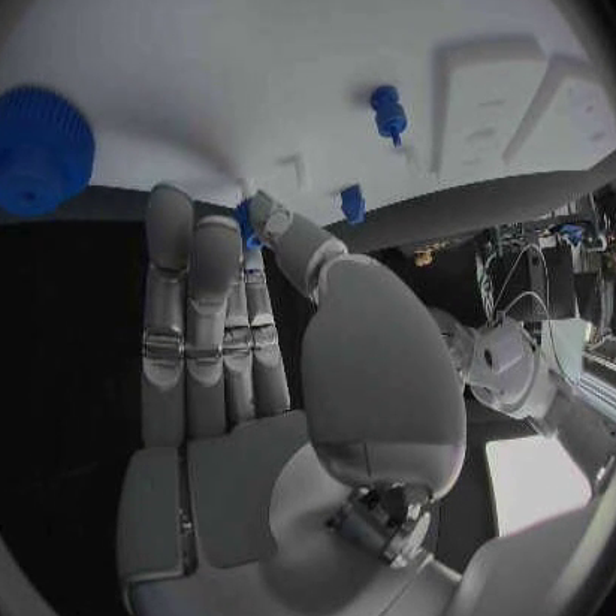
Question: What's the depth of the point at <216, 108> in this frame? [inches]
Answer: ~2.4 inches

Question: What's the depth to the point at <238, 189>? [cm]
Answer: ~13.0 centimetres

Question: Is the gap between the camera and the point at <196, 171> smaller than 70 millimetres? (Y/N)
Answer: N

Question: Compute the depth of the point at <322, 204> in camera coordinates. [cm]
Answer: ~18.8 centimetres

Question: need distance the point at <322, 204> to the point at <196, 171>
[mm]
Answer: ~123 millimetres

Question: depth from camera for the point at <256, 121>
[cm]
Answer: ~7.6 centimetres

